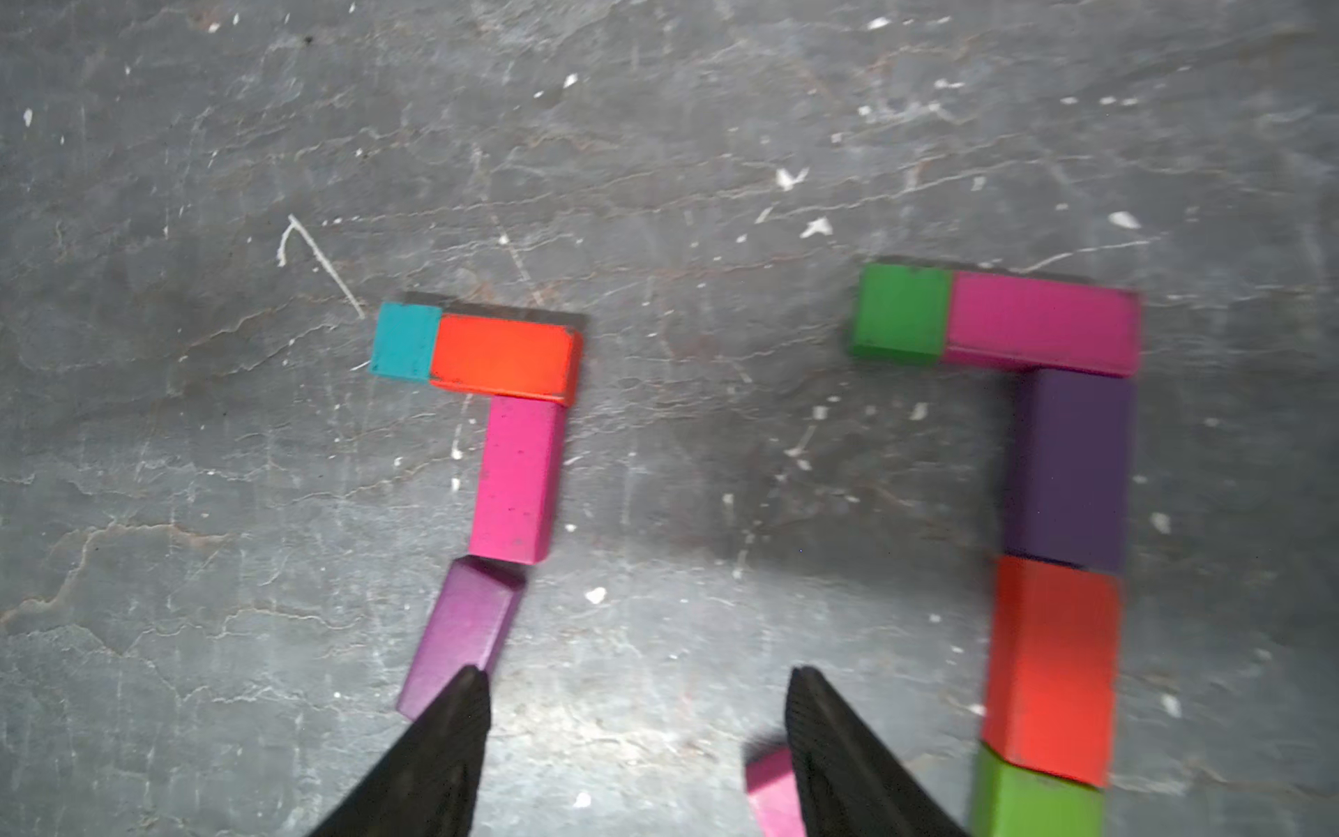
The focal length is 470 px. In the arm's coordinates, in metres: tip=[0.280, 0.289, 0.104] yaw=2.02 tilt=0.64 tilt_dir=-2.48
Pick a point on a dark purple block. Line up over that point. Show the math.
Dark purple block: pixel (1069, 468)
Where the gripper would land: (684, 597)
Offset right in the image ≈ 0.130 m
Offset up in the image ≈ 0.046 m
Image right, in the arm's axes = (cos(yaw), sin(yaw)) = (cos(2.02), sin(2.02)) = (-0.434, 0.901)
Image up, in the arm's axes = (-sin(yaw), cos(yaw)) = (-0.901, -0.434)
Move = offset right × image right + offset up × image up = 0.130 × (-0.434, 0.901) + 0.046 × (-0.901, -0.434) = (-0.098, 0.097) m
Target = tip + move = (0.280, 0.289) + (-0.098, 0.097) = (0.182, 0.386) m
Distance to move = √((-0.098)² + 0.097²) = 0.138 m
Already lined up (within 0.02 m)? 0.138 ≥ 0.02, so no
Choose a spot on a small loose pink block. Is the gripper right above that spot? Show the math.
Small loose pink block: pixel (771, 797)
Where the gripper would land: (684, 597)
Offset right in the image ≈ 0.031 m
Offset up in the image ≈ -0.058 m
Image right, in the arm's axes = (cos(yaw), sin(yaw)) = (cos(2.02), sin(2.02)) = (-0.434, 0.901)
Image up, in the arm's axes = (-sin(yaw), cos(yaw)) = (-0.901, -0.434)
Move = offset right × image right + offset up × image up = 0.031 × (-0.434, 0.901) + (-0.058) × (-0.901, -0.434) = (0.039, 0.053) m
Target = tip + move = (0.280, 0.289) + (0.039, 0.053) = (0.319, 0.342) m
Distance to move = √(0.039² + 0.053²) = 0.066 m
Lined up (within 0.02 m)? 0.066 ≥ 0.02, so no
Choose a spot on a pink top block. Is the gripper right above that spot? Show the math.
Pink top block: pixel (1040, 323)
Where the gripper would land: (684, 597)
Offset right in the image ≈ 0.126 m
Offset up in the image ≈ 0.093 m
Image right, in the arm's axes = (cos(yaw), sin(yaw)) = (cos(2.02), sin(2.02)) = (-0.434, 0.901)
Image up, in the arm's axes = (-sin(yaw), cos(yaw)) = (-0.901, -0.434)
Move = offset right × image right + offset up × image up = 0.126 × (-0.434, 0.901) + 0.093 × (-0.901, -0.434) = (-0.138, 0.073) m
Target = tip + move = (0.280, 0.289) + (-0.138, 0.073) = (0.142, 0.362) m
Distance to move = √((-0.138)² + 0.073²) = 0.156 m
Lined up (within 0.02 m)? 0.156 ≥ 0.02, so no
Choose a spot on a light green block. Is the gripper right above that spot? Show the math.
Light green block: pixel (1036, 804)
Where the gripper would land: (684, 597)
Offset right in the image ≈ 0.112 m
Offset up in the image ≈ -0.053 m
Image right, in the arm's axes = (cos(yaw), sin(yaw)) = (cos(2.02), sin(2.02)) = (-0.434, 0.901)
Image up, in the arm's axes = (-sin(yaw), cos(yaw)) = (-0.901, -0.434)
Move = offset right × image right + offset up × image up = 0.112 × (-0.434, 0.901) + (-0.053) × (-0.901, -0.434) = (-0.001, 0.124) m
Target = tip + move = (0.280, 0.289) + (-0.001, 0.124) = (0.279, 0.413) m
Distance to move = √((-0.001)² + 0.124²) = 0.124 m
Lined up (within 0.02 m)? 0.124 ≥ 0.02, so no
